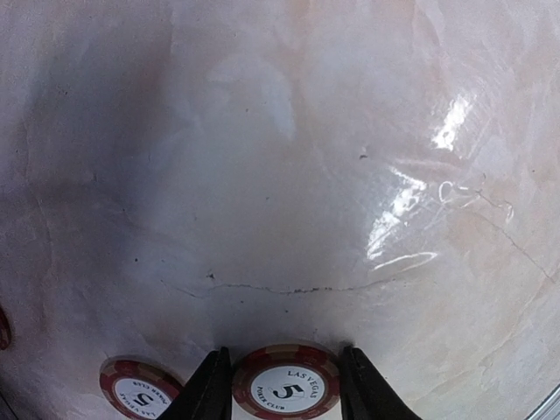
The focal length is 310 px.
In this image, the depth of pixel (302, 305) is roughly 88 mm.
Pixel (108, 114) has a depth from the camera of 74 mm.
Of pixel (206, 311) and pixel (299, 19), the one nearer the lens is pixel (299, 19).
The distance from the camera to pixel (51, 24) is 65 mm.
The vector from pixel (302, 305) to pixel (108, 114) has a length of 79 mm.
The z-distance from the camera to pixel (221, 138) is 76 mm.
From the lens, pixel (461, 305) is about 89 mm away.
